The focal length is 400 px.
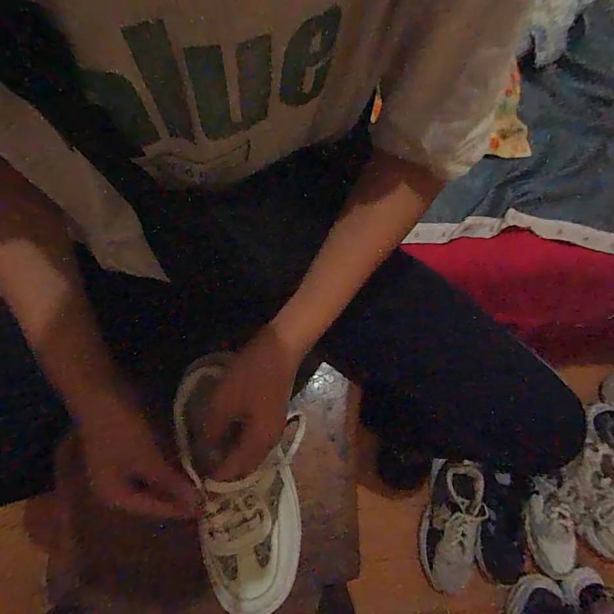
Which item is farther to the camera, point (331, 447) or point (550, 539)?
point (550, 539)

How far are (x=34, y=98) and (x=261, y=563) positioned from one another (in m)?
0.40

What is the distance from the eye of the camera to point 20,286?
327 millimetres

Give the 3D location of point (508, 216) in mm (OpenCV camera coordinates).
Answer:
(295, -133, 580)

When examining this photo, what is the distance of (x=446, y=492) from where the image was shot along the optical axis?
81.1 cm

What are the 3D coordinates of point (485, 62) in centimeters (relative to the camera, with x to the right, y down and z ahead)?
(9.9, -13.6, 22.0)

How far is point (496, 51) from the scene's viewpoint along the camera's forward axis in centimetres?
21.4

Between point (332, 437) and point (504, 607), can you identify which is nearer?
point (332, 437)

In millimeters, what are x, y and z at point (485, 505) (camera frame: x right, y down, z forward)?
(356, 397, 792)

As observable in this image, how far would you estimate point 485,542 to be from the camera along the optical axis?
0.81 m

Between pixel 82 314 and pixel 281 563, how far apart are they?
0.30 m

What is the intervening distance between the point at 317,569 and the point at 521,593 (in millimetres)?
626

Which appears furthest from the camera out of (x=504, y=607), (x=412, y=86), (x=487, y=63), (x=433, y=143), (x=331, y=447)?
(x=504, y=607)

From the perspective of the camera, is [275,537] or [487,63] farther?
[275,537]

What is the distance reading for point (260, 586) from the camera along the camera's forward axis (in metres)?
0.36

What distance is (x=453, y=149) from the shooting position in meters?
0.27

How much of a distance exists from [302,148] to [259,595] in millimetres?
388

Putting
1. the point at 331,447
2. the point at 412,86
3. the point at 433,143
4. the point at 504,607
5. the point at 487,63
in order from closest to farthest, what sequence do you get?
1. the point at 487,63
2. the point at 412,86
3. the point at 433,143
4. the point at 331,447
5. the point at 504,607

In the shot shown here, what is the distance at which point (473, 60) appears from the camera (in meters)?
0.22

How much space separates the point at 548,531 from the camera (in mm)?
814

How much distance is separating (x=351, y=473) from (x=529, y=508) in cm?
58.8

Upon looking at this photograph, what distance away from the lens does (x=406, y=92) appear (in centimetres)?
24.8

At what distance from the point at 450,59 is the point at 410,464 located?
85.0cm
